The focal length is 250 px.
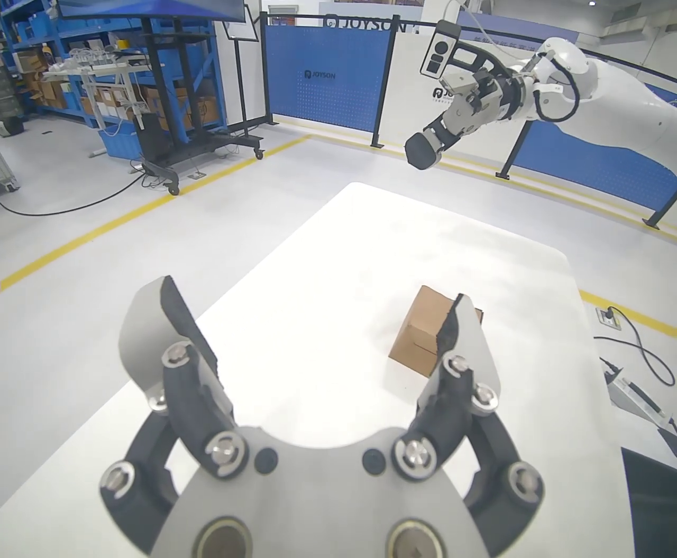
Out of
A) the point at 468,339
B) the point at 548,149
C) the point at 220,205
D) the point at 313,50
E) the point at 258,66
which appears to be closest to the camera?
the point at 468,339

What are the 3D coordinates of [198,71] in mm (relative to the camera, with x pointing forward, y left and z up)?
(2241, 1172, 1992)

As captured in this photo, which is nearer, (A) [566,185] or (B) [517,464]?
(B) [517,464]

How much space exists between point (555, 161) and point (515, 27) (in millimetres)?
1443

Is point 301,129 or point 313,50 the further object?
point 301,129

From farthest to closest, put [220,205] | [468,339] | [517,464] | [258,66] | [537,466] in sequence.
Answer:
[258,66] → [220,205] → [537,466] → [468,339] → [517,464]

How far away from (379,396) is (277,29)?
3.868m

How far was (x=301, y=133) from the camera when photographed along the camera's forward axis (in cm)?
320.5

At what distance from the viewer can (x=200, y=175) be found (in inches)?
83.92

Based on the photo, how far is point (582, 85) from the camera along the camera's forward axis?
0.291 metres

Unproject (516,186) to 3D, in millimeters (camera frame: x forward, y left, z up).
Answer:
(2486, -1970, 995)

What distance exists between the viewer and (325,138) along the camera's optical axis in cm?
311.0

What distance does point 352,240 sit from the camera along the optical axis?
21.59 inches

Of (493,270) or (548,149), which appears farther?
(548,149)

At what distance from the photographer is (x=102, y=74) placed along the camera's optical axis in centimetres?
161.2

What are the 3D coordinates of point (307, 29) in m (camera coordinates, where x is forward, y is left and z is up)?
(2.560, 0.169, 2.736)

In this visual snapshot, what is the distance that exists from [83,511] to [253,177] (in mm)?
2294

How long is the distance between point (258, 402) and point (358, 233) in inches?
15.89

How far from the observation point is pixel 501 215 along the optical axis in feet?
6.526

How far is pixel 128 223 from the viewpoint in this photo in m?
1.573

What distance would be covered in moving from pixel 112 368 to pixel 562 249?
2679 mm

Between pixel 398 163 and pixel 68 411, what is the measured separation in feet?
9.991

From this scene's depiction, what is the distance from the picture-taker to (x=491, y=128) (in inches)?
96.28
